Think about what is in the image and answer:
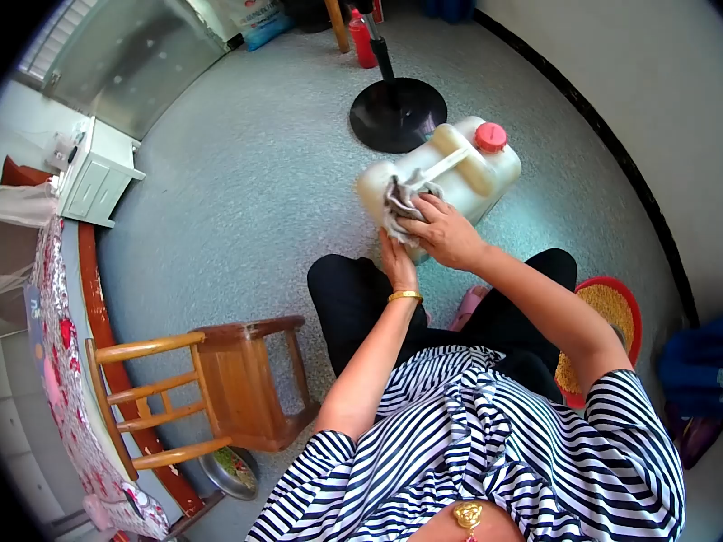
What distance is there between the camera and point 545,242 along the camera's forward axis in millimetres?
780

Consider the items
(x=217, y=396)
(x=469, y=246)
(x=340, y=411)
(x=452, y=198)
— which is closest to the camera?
(x=340, y=411)

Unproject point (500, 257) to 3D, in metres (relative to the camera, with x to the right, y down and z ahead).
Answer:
(0.195, -0.020, 0.355)

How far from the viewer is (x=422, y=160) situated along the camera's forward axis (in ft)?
1.630

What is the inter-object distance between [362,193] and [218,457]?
1.230 metres

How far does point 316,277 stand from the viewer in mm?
531

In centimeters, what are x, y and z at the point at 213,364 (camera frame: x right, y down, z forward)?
(-41.9, 25.6, 66.7)

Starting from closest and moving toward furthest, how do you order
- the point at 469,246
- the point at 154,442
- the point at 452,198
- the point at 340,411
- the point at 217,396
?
the point at 340,411, the point at 469,246, the point at 452,198, the point at 217,396, the point at 154,442

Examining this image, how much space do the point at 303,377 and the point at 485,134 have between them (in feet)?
2.800

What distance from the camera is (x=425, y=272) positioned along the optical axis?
0.856 metres

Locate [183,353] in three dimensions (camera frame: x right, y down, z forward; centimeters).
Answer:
(-80.3, 35.8, 101.4)

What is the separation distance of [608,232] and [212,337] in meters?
1.355

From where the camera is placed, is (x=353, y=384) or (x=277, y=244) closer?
(x=353, y=384)

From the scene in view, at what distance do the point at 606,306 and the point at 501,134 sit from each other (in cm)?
75.6

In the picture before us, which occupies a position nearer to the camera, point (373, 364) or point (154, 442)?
point (373, 364)

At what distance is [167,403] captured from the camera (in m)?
0.550

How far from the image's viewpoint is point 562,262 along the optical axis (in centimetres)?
47.9

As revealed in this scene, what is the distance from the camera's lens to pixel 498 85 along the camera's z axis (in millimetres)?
808

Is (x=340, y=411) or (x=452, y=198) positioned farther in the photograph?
(x=452, y=198)

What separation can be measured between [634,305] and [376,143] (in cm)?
116.2

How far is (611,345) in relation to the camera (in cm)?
21.9

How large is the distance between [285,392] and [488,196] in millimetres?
891

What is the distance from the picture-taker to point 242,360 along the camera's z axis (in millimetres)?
638
